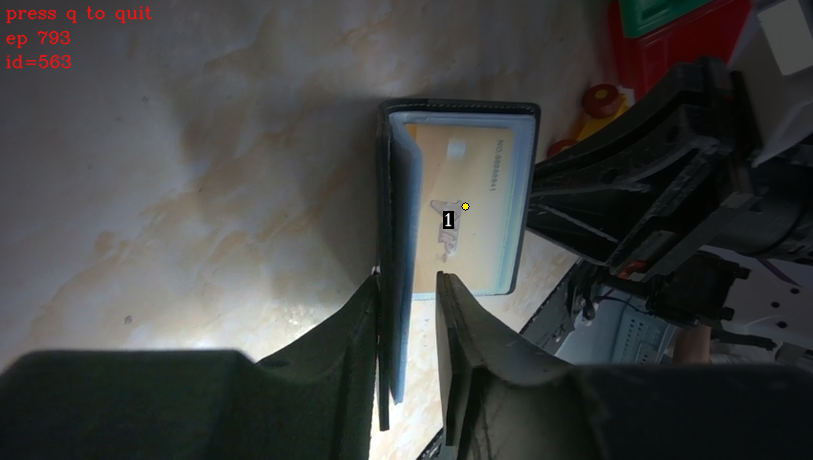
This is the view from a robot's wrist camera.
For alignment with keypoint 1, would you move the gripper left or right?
right
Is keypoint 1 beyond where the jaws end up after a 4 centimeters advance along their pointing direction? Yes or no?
yes
